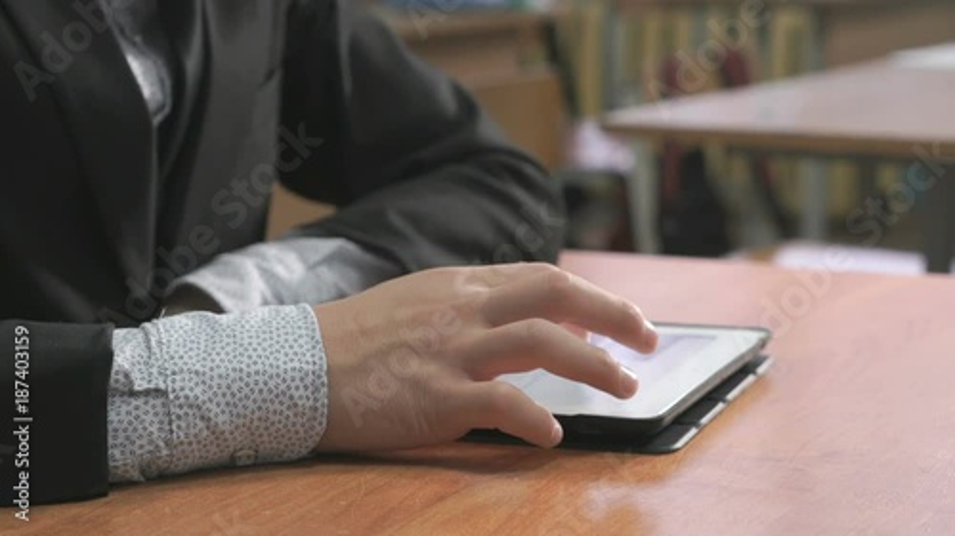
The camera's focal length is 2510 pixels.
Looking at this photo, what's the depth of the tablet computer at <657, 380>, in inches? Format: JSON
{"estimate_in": 54.3}
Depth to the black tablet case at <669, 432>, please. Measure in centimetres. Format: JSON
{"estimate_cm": 132.9}
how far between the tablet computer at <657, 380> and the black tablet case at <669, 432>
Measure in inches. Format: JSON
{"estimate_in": 2.2}
